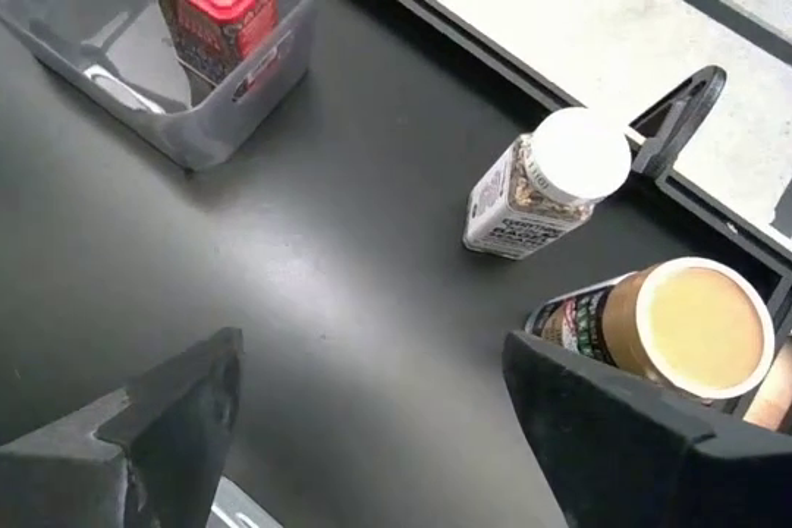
> Tell me the gap between the fingertips and the white-capped jar.
approx 14.9 centimeters
